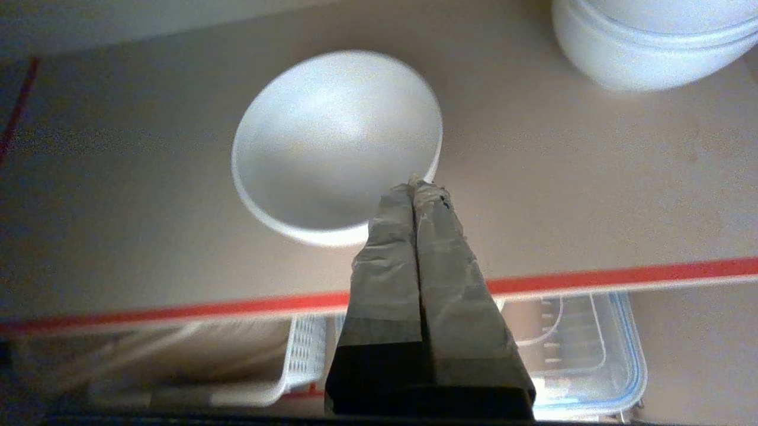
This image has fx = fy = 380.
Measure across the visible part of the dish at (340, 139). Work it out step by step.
Physical size ≈ 12.5 cm
Opposite edges: (255, 217), (416, 72)
Size in the image = sqrt((416 - 255)^2 + (217 - 72)^2) = 217 px
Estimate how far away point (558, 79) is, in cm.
27.7
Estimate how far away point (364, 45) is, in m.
0.320
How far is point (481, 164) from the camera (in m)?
0.261
